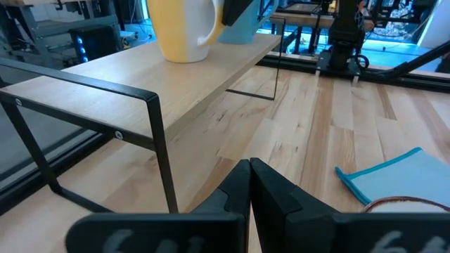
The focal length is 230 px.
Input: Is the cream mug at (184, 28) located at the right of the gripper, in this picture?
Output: no
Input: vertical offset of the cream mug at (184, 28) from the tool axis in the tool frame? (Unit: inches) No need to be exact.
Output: 3 in up
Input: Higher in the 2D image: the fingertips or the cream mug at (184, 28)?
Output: the cream mug at (184, 28)
